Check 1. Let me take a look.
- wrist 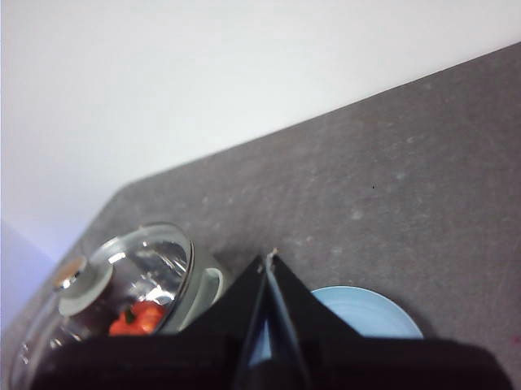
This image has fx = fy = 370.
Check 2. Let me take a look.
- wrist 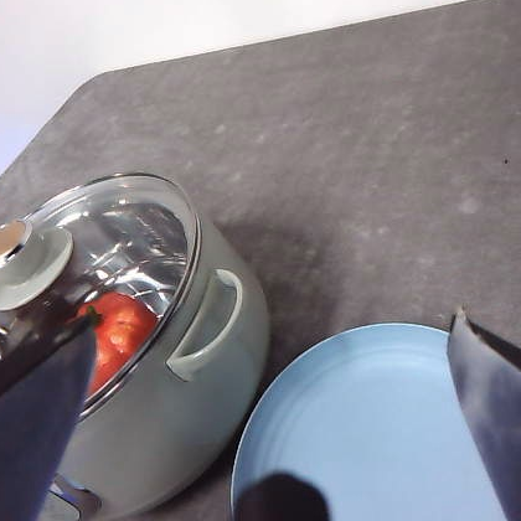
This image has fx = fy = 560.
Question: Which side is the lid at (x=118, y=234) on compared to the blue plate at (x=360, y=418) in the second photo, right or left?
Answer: left

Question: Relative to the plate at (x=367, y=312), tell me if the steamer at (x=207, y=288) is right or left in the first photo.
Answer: left

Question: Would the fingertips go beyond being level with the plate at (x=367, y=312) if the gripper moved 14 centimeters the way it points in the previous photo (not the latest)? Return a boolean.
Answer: False

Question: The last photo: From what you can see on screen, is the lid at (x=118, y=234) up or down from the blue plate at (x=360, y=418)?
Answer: up

